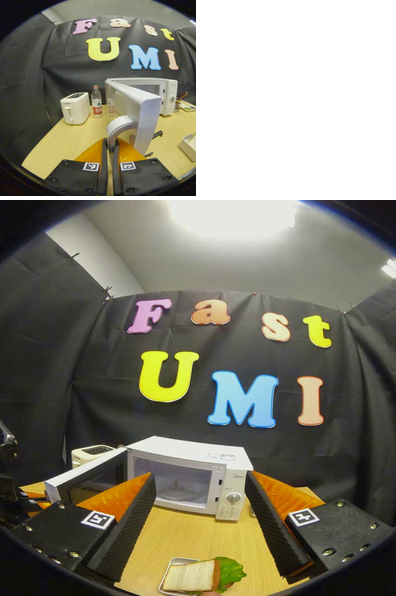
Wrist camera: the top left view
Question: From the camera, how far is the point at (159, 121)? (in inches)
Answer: Close to 16 in.

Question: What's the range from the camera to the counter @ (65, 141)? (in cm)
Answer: The camera is 35 cm from the counter @ (65, 141).

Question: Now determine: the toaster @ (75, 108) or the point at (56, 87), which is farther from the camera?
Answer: The point at (56, 87) is more distant.

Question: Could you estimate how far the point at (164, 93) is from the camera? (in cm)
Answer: It's 41 cm away.

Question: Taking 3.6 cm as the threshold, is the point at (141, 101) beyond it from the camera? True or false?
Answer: true

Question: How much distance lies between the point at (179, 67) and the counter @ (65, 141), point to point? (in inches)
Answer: It's about 55 in.

